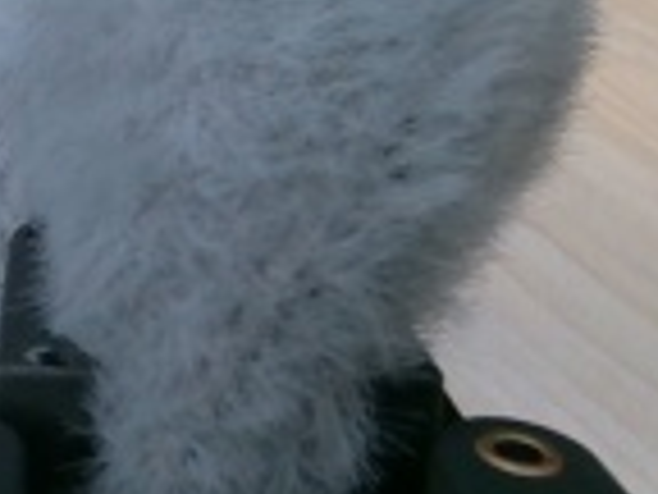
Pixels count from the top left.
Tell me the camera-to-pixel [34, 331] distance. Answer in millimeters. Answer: 85 millimeters
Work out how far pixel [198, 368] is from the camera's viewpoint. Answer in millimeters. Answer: 79 millimeters
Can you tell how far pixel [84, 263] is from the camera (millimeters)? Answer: 88 millimeters
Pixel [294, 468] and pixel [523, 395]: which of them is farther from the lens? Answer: pixel [523, 395]
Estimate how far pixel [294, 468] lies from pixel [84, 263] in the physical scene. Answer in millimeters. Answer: 26 millimeters
